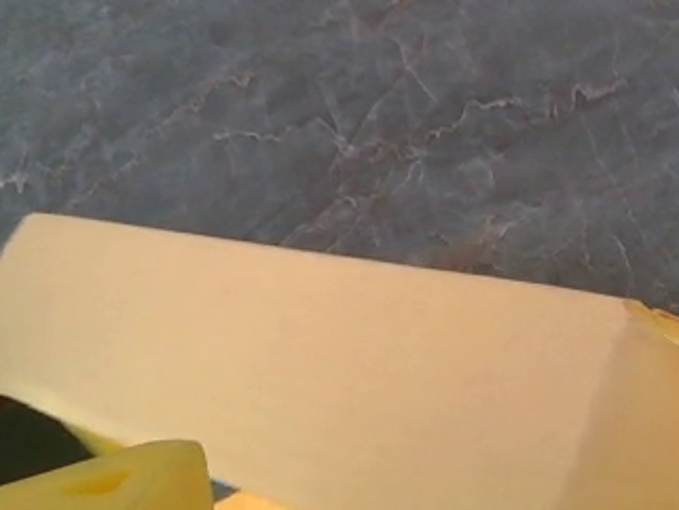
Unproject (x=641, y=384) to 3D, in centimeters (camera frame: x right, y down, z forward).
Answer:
(3.9, 1.7, 10.6)

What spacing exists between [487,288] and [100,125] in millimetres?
259

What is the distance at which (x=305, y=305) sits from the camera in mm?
138

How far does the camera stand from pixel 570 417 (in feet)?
0.340

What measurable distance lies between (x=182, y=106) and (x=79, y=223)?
0.461 ft

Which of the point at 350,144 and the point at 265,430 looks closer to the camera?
the point at 265,430

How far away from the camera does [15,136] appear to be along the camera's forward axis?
0.376 meters

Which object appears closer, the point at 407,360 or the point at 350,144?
the point at 407,360

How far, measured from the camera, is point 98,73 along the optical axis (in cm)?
34.8

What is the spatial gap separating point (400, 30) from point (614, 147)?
0.083m

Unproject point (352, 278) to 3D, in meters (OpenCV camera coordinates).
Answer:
(0.002, 0.004, 0.137)

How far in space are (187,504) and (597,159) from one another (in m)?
0.168

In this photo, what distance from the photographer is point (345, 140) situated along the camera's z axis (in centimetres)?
27.6

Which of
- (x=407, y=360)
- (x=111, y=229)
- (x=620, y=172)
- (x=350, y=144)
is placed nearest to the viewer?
(x=407, y=360)

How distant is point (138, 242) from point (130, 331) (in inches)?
0.87

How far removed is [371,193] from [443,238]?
0.099ft

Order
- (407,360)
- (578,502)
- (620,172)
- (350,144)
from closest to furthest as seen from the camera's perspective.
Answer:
1. (578,502)
2. (407,360)
3. (620,172)
4. (350,144)

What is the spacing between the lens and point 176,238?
6.59 inches

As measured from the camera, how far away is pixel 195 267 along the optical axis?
0.159 meters

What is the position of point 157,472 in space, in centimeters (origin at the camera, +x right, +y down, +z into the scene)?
(-1.7, 2.1, 8.6)

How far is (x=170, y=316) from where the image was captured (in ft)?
0.505

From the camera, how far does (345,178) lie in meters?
0.275

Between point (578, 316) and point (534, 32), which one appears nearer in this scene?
point (578, 316)
